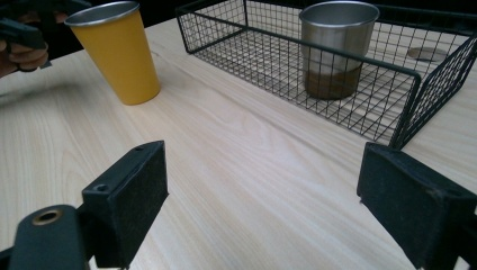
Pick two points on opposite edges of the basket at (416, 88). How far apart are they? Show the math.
True span ≈ 36.9 cm
Opposite edges: (197, 56), (462, 84)
Span in pixels = √((462 - 197)² + (84 - 56)²) = 266 px
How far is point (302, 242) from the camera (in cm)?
17.0
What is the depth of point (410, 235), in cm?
7.1
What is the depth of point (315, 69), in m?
0.267
